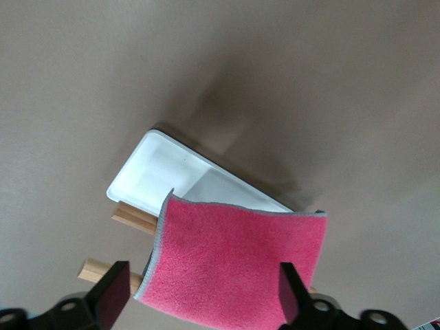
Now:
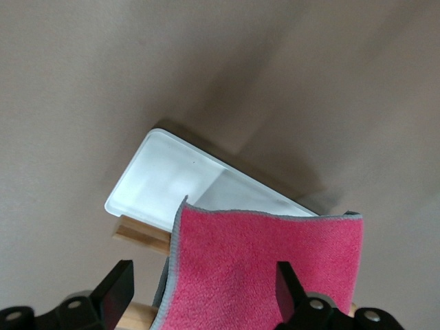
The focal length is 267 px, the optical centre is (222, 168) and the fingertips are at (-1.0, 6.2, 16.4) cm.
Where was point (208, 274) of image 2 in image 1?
[185, 252]
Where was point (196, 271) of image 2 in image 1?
[176, 248]
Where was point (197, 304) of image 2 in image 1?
[175, 274]
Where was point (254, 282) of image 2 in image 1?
[224, 262]
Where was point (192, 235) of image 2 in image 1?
[175, 220]
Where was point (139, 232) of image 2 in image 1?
[133, 215]
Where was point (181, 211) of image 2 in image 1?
[168, 201]
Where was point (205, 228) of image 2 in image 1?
[187, 216]
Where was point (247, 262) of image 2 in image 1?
[219, 246]
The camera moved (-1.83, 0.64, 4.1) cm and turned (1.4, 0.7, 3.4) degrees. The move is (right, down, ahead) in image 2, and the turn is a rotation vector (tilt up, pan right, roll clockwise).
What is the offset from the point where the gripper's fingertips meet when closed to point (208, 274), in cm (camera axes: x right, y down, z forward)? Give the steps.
Match in image 1: (185, 252)
Lens distortion: small
With the camera's turn undone = (185, 252) rotated by (-1.4, -0.7, -3.4) degrees = (187, 262)
Parallax in x = 187 - 208 = -21 px
Pixels from centre = 187 - 222 = -35 px
Depth = (focal length * move right - pixels from centre * move ahead) / parallax = (267 * (-1.83) - (-35) * 4.1) / (-21) = (-488.61 - (-143.5)) / (-21) = -345.11 / (-21) = 16.4 cm
Right of the camera = (x - centre x) * depth / focal length = (208 - 222) * 16.4 / 267 = -0.9 cm
Down from the camera = (y - centre y) * depth / focal length = (274 - 168) * 16.4 / 267 = 6.5 cm
Offset = (right, down, depth) - fingertips = (-0.9, 6.5, 16.4) - (-1.0, 6.2, 16.4) = (0.1, 0.3, 0.0) cm
Would the fingertips close on that exact spot? yes
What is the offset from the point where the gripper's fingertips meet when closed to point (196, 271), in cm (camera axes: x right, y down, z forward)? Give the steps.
Match in image 1: (176, 248)
Lens distortion: small
With the camera's turn undone = (176, 248) rotated by (-1.4, -0.7, -3.4) degrees = (177, 258)
Parallax in x = 177 - 196 = -19 px
Pixels from centre = 177 - 222 = -45 px
Depth = (focal length * move right - pixels from centre * move ahead) / parallax = (267 * (-1.83) - (-45) * 4.1) / (-19) = (-488.61 - (-184.5)) / (-19) = -304.11 / (-19) = 16.0 cm
Right of the camera = (x - centre x) * depth / focal length = (196 - 222) * 16.0 / 267 = -1.6 cm
Down from the camera = (y - centre y) * depth / focal length = (271 - 168) * 16.0 / 267 = 6.2 cm
Offset = (right, down, depth) - fingertips = (-1.6, 6.2, 16.0) - (-1.0, 6.2, 16.4) = (-0.6, 0.0, -0.4) cm
Would the fingertips close on that exact spot? yes
